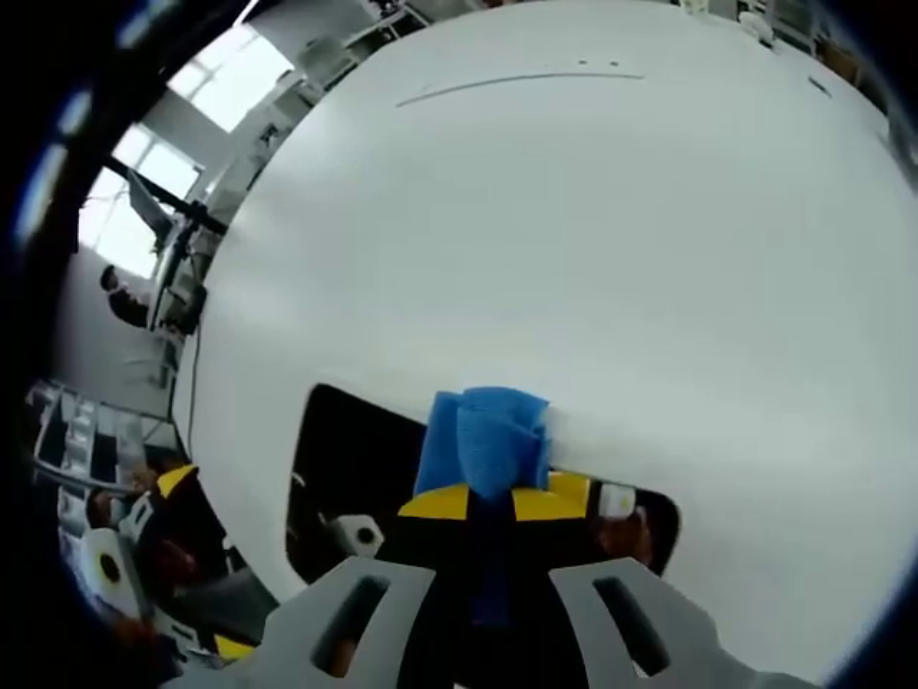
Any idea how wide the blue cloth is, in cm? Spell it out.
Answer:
five centimetres
